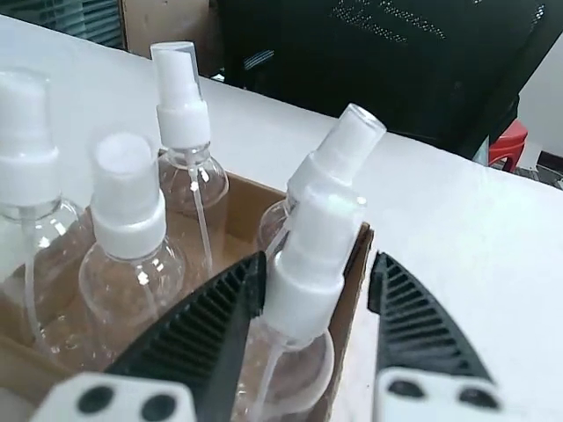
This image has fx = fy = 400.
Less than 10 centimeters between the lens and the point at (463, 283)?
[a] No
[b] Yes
a
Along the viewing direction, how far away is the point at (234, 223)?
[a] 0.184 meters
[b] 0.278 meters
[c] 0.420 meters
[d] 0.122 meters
b
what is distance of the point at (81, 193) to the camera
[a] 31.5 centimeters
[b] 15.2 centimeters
a
